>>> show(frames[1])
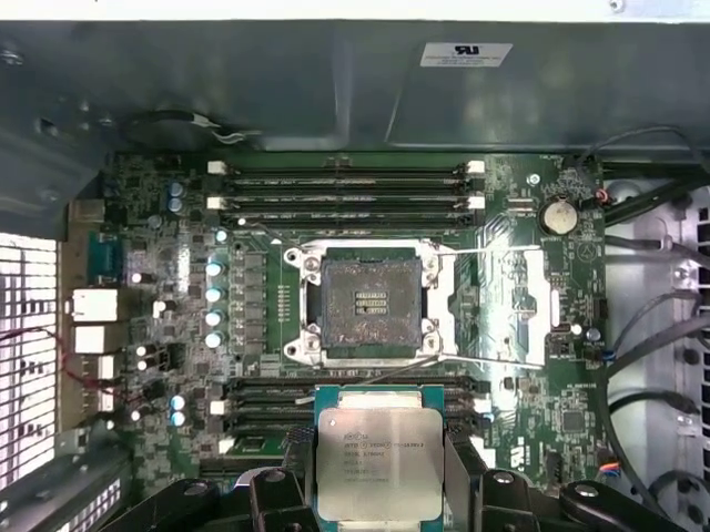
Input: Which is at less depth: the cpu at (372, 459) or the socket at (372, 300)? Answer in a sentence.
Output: When the cpu at (372, 459) and the socket at (372, 300) are compared by distance to the camera, the closer is the cpu.
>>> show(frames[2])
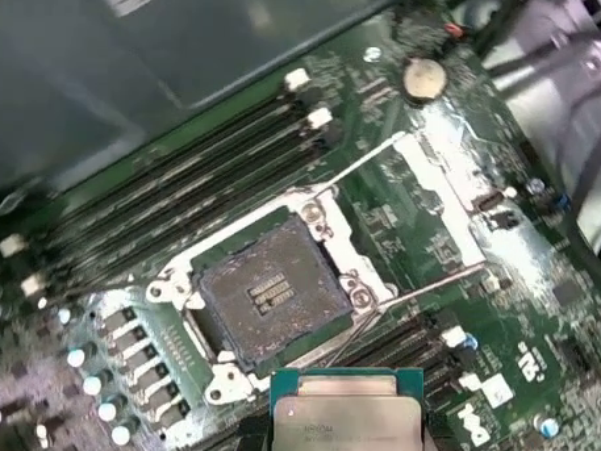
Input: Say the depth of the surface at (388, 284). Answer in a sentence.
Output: From the lens, the surface at (388, 284) is about 0.245 meters away.
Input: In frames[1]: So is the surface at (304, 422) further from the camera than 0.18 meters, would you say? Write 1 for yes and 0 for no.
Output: 1
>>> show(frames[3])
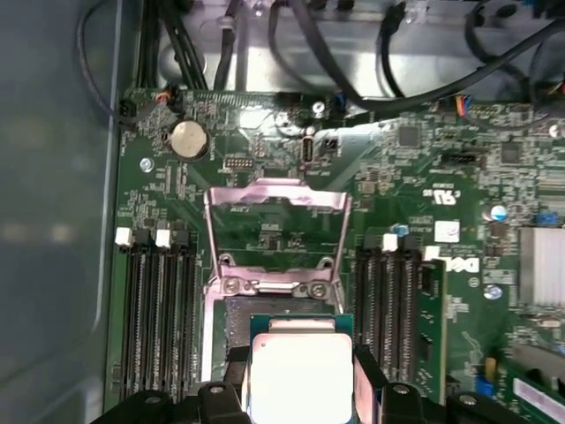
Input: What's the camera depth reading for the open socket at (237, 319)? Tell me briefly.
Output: The open socket at (237, 319) sits 0.188 meters from the camera.
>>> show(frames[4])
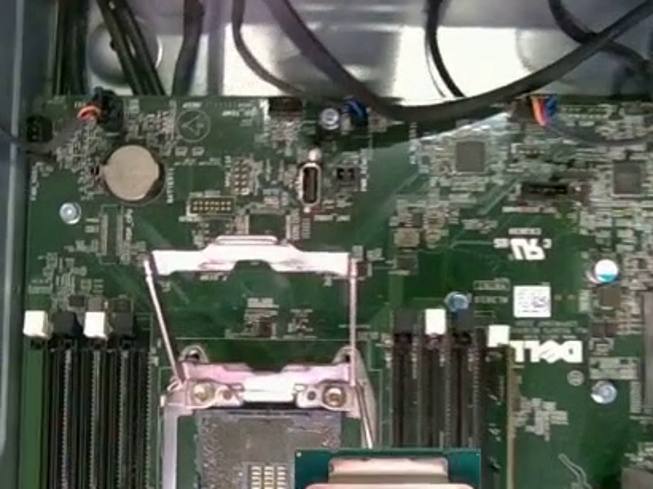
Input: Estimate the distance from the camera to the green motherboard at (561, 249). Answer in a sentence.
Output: In camera coordinates, the green motherboard at (561, 249) has a depth of 0.228 meters.
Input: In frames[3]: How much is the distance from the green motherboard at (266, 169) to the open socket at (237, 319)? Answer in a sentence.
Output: The green motherboard at (266, 169) and the open socket at (237, 319) sit about 0.083 meters from each other.
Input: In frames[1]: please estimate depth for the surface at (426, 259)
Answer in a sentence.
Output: The distance between the camera and the surface at (426, 259) comes out to 0.260 meters.
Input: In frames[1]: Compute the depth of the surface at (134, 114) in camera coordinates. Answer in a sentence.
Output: From the lens, the surface at (134, 114) is about 0.207 meters away.
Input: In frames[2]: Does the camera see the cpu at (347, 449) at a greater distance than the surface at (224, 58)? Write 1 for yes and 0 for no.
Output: 0
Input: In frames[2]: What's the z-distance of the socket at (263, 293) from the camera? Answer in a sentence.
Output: The camera sees the socket at (263, 293) at a depth of 0.246 meters.
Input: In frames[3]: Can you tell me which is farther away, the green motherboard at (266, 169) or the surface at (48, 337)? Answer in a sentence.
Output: Depth comparison of the green motherboard at (266, 169) and the surface at (48, 337): the farther is the green motherboard at (266, 169).
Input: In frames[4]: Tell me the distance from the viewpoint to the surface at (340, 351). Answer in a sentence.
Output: The picture puts the surface at (340, 351) at a depth of 0.226 meters.
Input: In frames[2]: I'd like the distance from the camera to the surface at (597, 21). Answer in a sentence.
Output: The distance from the camera to the surface at (597, 21) is 0.253 meters.
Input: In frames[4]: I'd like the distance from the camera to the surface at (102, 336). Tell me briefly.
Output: The depth of the surface at (102, 336) is 0.215 meters.
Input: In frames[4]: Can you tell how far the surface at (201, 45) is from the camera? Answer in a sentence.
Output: The estimated depth of the surface at (201, 45) from the camera is 0.255 meters.
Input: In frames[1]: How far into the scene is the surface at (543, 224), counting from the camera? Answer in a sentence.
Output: The surface at (543, 224) has a depth from the camera of 0.264 meters.
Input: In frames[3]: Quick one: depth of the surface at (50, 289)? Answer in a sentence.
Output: The z-distance from the camera to the surface at (50, 289) is 0.145 meters.
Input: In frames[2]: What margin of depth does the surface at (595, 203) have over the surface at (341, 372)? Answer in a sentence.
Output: From the camera, the surface at (595, 203) is more distant than the surface at (341, 372) by 0.101 meters.
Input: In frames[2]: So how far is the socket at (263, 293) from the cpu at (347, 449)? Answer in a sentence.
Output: The real-world distance between the socket at (263, 293) and the cpu at (347, 449) is approximately 0.107 meters.
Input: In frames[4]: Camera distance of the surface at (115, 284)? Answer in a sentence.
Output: From where the picture was taken, the surface at (115, 284) is about 0.232 meters away.
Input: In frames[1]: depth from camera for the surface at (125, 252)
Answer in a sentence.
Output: Relative to the camera, the surface at (125, 252) sits at a depth of 0.261 meters.
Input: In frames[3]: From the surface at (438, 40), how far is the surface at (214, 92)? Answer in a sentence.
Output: The distance separating the surface at (438, 40) and the surface at (214, 92) is roughly 0.141 meters.
